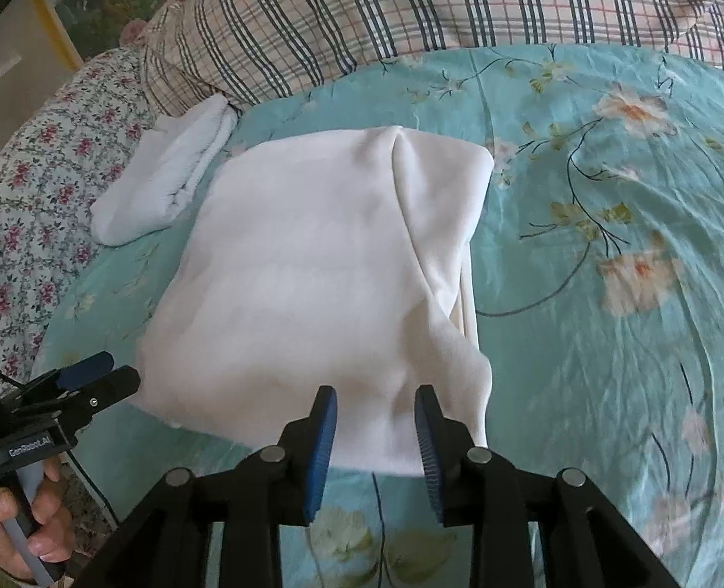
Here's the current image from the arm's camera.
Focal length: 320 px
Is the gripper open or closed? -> It is open.
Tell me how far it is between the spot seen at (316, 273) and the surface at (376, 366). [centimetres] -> 7.3 cm
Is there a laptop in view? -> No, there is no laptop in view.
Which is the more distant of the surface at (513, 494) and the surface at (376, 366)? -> the surface at (376, 366)
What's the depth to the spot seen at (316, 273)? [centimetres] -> 18.9 cm
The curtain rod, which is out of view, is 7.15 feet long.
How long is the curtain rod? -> The curtain rod is 7.15 feet long.
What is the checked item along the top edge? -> It is a piece of fabric with a plaid pattern.
